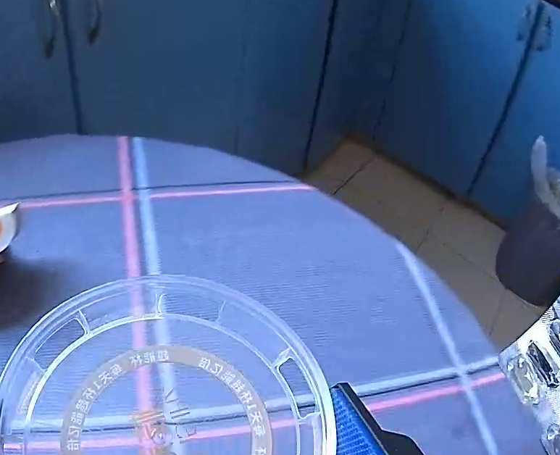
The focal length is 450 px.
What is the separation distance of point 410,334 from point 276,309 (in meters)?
0.080

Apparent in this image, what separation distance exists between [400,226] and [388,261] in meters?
1.068

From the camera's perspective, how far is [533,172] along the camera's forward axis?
107.5 centimetres

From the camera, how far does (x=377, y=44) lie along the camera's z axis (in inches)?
52.87

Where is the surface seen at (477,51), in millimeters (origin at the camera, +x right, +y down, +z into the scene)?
(609, -519, 1164)

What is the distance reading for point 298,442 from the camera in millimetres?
112

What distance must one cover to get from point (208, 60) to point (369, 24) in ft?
2.370

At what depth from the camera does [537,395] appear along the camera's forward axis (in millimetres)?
147

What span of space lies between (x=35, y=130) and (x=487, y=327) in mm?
1125

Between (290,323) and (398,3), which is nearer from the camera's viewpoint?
(290,323)

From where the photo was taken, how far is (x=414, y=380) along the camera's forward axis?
0.732 ft

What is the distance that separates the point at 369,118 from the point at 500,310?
2.484 ft

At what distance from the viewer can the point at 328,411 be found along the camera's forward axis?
11.3 cm

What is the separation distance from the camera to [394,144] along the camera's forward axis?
1.510 metres

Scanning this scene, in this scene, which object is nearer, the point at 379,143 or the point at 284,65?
the point at 284,65

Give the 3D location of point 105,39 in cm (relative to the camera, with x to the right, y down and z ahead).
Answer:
(-21.0, -25.0, 51.3)

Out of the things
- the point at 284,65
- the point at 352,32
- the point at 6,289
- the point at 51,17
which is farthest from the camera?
the point at 352,32

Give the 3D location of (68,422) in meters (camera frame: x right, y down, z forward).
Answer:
(-0.054, 0.051, 0.100)

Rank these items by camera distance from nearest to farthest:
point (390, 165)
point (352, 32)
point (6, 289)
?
1. point (6, 289)
2. point (352, 32)
3. point (390, 165)

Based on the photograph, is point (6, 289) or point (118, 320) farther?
point (6, 289)

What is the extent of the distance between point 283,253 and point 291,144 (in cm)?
94.3

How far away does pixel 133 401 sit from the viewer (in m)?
0.109

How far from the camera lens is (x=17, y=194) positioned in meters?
0.264
